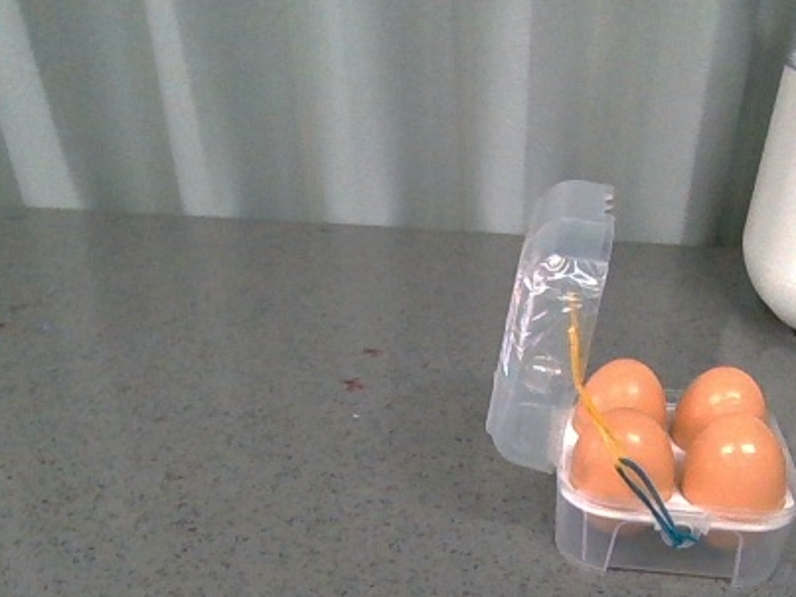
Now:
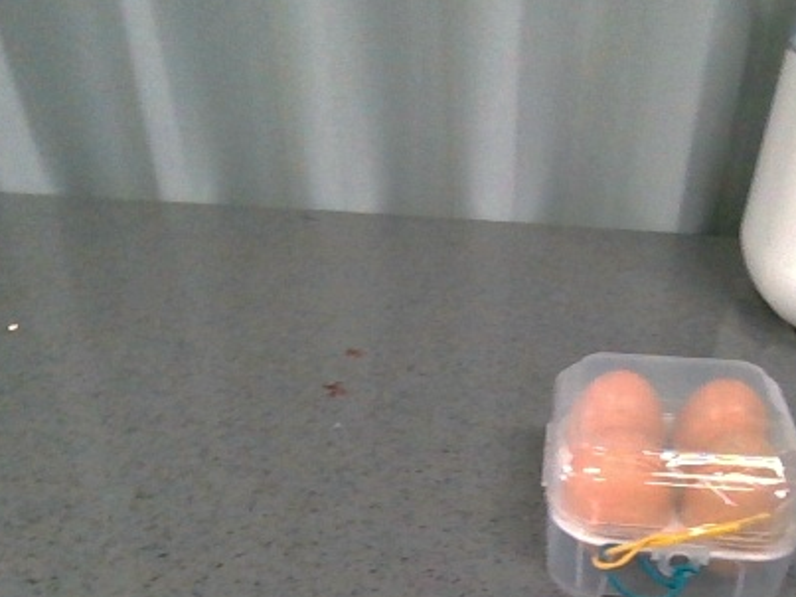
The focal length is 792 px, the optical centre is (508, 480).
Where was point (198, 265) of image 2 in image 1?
[220, 273]
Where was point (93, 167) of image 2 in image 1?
[120, 182]
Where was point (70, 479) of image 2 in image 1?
[103, 462]
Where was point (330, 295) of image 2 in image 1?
[347, 300]
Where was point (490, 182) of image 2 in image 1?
[501, 196]
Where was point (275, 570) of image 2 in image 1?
[298, 543]
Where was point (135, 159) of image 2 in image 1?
[160, 174]
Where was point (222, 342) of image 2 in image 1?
[244, 342]
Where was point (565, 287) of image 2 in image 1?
hidden
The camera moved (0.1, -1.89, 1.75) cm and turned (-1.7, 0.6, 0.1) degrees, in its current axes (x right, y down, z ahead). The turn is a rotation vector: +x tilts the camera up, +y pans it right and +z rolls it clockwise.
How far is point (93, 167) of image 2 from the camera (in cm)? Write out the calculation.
In image 1: (120, 182)
Lens distortion: small
Without the rotation = (120, 182) rotated by (1.7, -0.6, -0.1) degrees = (104, 154)
Parallax in y = 154 − 167 = -13 px
Pixels from centre = 154 − 480 = -326 px
Depth = (focal length × move down − pixels from centre × move ahead) ÷ parallax = (792 × (-1.89) − (-326) × 1.75) ÷ (-13) = (-1496.88 − (-570.5)) ÷ (-13) = -926.38 ÷ (-13) = 71.3 cm
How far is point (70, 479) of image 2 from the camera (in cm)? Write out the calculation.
In image 1: (103, 462)
Lens distortion: small
Without the rotation = (103, 462) rotated by (1.7, -0.6, -0.1) degrees = (92, 439)
Parallax in y = 439 − 479 = -40 px
Pixels from centre = 439 − 480 = -41 px
Depth = (focal length × move down − pixels from centre × move ahead) ÷ parallax = (792 × (-1.89) − (-41) × 1.75) ÷ (-40) = (-1496.88 − (-71.75)) ÷ (-40) = -1425.13 ÷ (-40) = 35.6 cm
